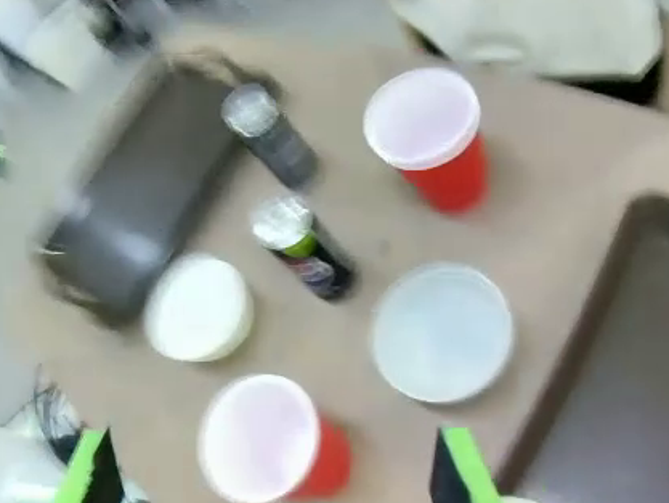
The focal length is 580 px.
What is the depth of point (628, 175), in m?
0.454
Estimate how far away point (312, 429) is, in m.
0.408
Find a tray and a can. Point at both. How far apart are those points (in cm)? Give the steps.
Tray: at (647, 437), depth ~ 35.6 cm
Can: at (286, 229), depth ~ 48.7 cm
Difference across the image ~ 31.2 cm
Depth difference = 48.7 - 35.6 = 13.1 cm
Distance = sqrt(difference across the image**2 + depth difference**2) = sqrt(31.2**2 + 13.1**2) = 33.8 cm
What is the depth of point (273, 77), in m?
0.780
